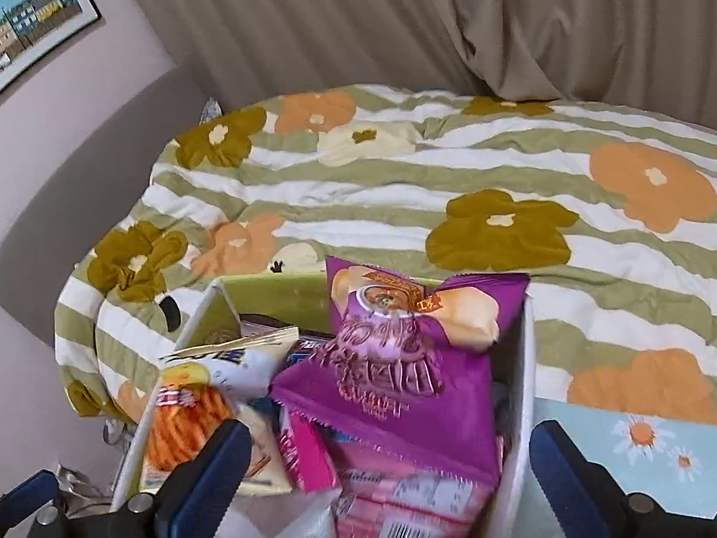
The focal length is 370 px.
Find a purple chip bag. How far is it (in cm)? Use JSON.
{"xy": [405, 359], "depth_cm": 16.8}
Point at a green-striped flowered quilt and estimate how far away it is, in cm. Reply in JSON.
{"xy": [507, 202], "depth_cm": 64.6}
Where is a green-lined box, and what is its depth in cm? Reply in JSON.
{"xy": [278, 290], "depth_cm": 28.1}
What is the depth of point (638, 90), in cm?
75.0
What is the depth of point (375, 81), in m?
1.068
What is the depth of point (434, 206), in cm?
71.3
